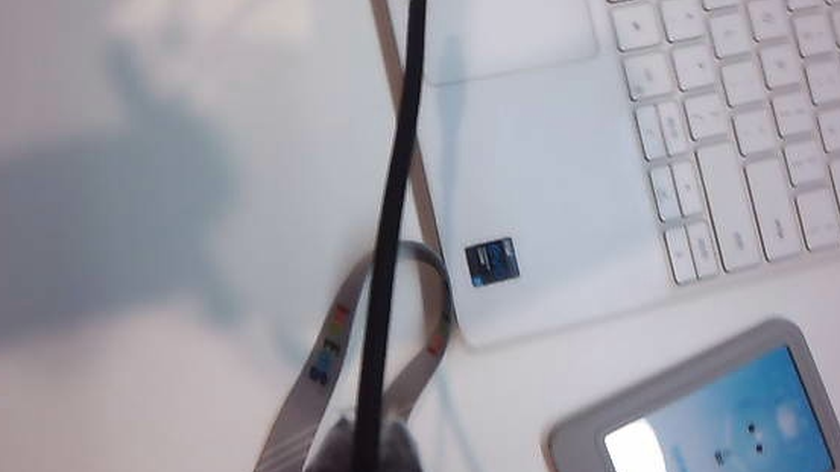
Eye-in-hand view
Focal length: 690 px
The span of the small dark-blue square sticker from edge to edge is 0.7in.
In camera coordinates, the small dark-blue square sticker has a depth of 9.7in.
